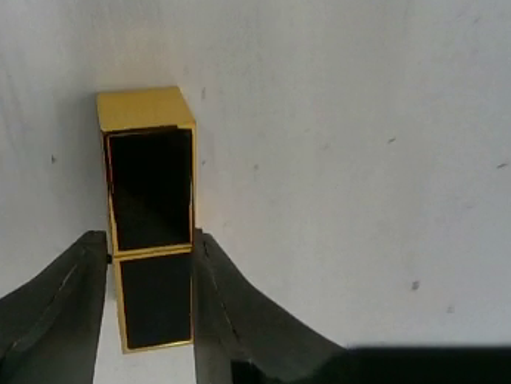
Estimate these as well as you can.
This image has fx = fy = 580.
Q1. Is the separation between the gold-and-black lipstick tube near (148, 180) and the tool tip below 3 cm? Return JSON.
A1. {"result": true}

